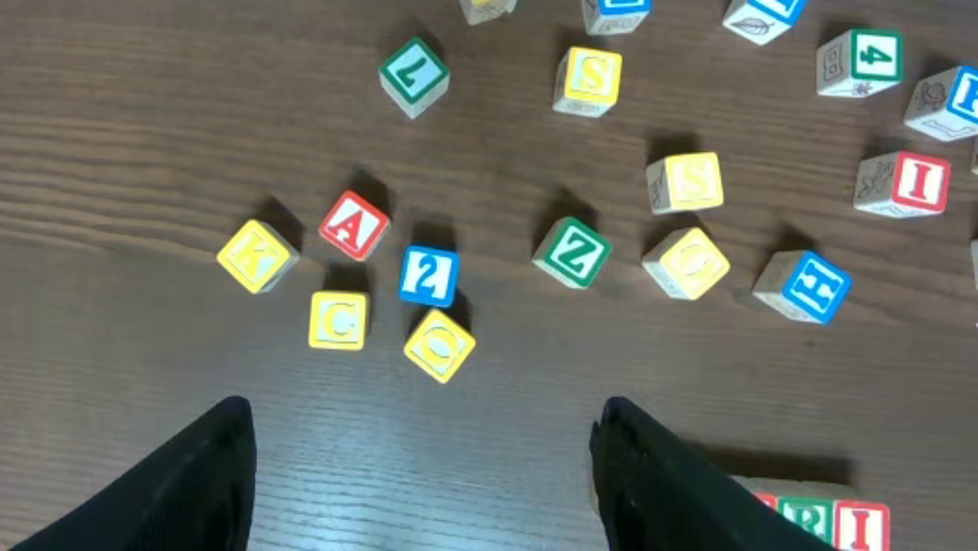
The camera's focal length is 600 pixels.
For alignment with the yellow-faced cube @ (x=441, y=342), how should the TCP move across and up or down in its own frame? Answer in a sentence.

Go 1.2 cm to the right and 12.9 cm down.

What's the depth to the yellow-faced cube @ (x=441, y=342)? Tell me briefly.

Roughly 32.4 cm from the viewpoint.

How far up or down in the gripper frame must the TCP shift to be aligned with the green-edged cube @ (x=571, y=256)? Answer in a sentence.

The up/down offset of the green-edged cube @ (x=571, y=256) from the tool axis, in the tool frame, is 8.9 cm down.

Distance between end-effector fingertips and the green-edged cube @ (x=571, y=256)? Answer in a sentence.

It measures 24.8 cm.

